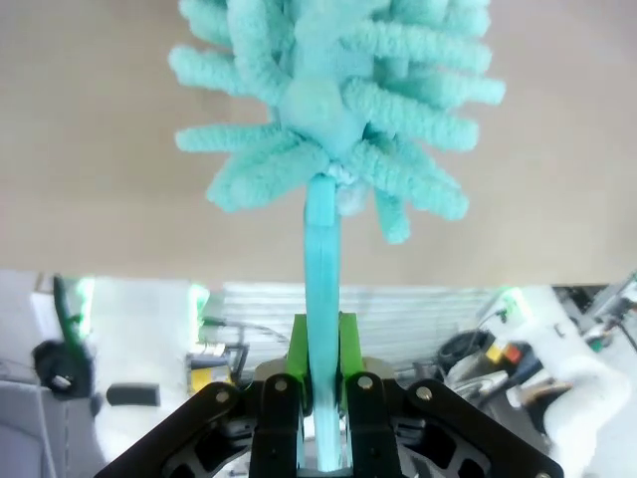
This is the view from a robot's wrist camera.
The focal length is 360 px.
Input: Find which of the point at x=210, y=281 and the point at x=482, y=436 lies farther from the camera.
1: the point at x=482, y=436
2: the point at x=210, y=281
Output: 2
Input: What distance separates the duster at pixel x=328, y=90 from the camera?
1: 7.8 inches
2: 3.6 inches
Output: 2
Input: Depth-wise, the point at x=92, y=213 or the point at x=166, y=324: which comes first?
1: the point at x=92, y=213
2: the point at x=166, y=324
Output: 1
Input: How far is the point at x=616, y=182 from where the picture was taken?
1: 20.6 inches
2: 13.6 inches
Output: 2
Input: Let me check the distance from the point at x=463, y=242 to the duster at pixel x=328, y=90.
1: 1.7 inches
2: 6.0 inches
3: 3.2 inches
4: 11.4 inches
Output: 4
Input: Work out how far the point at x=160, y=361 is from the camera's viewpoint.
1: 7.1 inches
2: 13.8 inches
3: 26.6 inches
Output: 2
